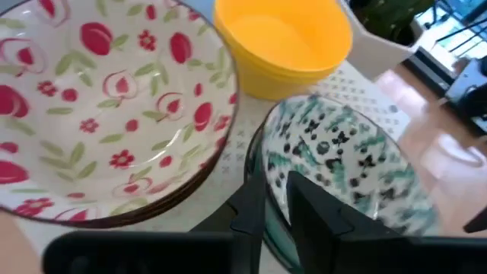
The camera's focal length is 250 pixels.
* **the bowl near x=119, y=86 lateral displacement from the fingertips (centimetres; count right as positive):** -9
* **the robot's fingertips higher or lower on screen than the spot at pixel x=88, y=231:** higher
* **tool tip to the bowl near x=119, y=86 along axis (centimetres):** 7
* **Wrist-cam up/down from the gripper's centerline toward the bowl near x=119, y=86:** up
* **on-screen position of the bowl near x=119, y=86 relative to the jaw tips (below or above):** above
